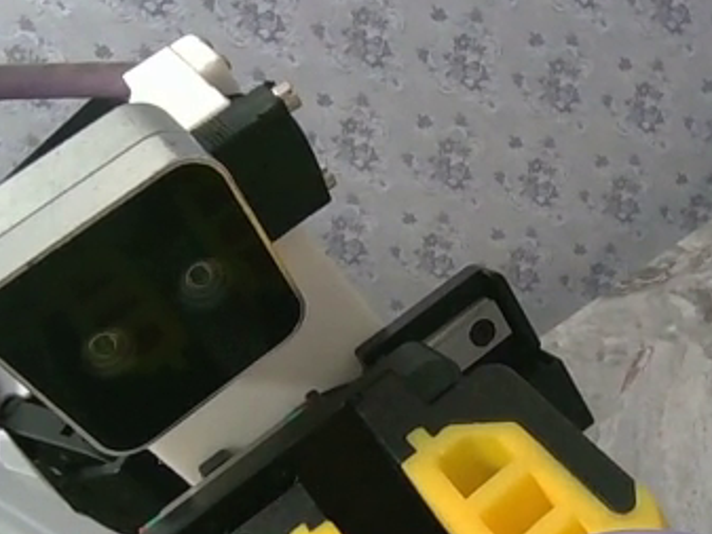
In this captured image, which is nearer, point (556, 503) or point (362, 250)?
point (556, 503)

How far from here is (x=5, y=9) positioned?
25.71 inches

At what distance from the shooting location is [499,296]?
17.3 centimetres

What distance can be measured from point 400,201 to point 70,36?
0.962 feet

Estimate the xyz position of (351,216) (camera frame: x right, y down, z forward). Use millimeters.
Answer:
(-2, -44, 749)

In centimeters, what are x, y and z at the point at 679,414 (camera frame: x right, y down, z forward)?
(23.2, 10.6, 56.9)

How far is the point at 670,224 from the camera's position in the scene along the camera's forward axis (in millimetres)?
798

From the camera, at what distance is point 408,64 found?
707 mm

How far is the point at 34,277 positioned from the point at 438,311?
8.3 centimetres

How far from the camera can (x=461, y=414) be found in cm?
13.9

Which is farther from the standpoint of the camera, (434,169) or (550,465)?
(434,169)

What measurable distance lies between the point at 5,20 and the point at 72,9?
0.05 m

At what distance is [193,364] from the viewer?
5.37 inches

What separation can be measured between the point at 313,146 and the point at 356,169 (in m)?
0.04

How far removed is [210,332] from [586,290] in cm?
72.3

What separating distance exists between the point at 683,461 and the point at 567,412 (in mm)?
415

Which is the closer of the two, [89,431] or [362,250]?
[89,431]

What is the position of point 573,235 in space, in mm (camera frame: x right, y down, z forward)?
(210, -30, 788)

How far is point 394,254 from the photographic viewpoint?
0.77m

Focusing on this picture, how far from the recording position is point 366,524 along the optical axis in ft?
0.52

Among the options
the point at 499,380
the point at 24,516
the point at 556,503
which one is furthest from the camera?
the point at 24,516

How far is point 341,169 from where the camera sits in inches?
28.85

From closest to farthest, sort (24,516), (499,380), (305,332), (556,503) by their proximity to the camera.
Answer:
(556,503), (499,380), (305,332), (24,516)
